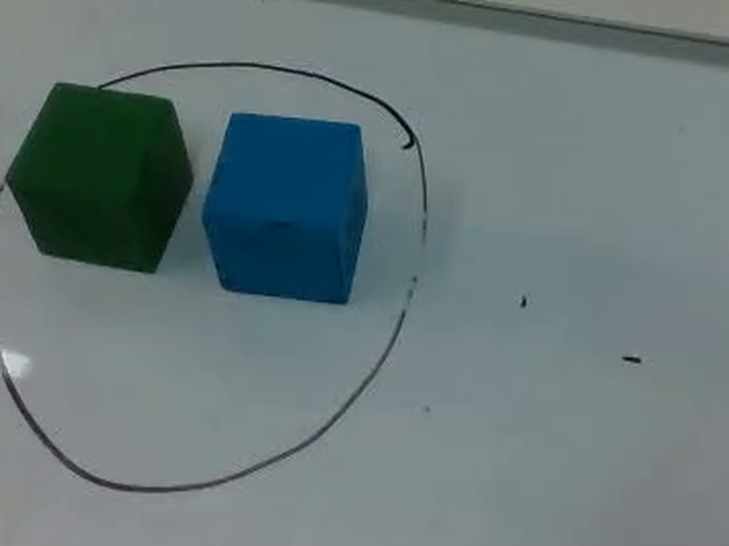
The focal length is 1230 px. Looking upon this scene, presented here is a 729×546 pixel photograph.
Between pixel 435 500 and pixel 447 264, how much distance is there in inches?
3.91

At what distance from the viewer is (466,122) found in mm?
520

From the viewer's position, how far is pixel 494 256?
478mm

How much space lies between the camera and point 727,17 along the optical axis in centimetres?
55.5

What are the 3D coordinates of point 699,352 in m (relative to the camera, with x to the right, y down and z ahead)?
(0.121, 0.029, 0.449)

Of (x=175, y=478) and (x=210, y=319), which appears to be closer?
(x=175, y=478)

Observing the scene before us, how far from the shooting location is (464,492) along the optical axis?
421 mm

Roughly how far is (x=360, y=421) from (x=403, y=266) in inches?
2.73

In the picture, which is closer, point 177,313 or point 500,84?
point 177,313

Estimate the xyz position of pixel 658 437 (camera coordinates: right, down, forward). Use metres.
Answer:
(0.102, 0.057, 0.430)

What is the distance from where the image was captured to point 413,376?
44.9cm

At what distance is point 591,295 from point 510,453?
75 mm

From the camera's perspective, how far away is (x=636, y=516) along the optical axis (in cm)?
41.3

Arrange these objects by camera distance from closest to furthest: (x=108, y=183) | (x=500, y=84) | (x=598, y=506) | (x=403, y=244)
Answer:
(x=598, y=506) → (x=108, y=183) → (x=403, y=244) → (x=500, y=84)

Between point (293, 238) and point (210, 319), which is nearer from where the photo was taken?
point (293, 238)

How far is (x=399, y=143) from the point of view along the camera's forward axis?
0.515 m

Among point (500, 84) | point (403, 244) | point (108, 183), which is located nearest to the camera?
point (108, 183)

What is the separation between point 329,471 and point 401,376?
0.045m

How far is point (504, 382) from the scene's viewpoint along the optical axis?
0.446 meters

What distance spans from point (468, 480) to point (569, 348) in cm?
6.6

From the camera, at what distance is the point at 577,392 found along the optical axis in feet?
1.449

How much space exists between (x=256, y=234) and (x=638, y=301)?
5.72 inches

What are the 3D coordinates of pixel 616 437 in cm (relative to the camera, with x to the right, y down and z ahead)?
(8.7, 5.7, 43.1)
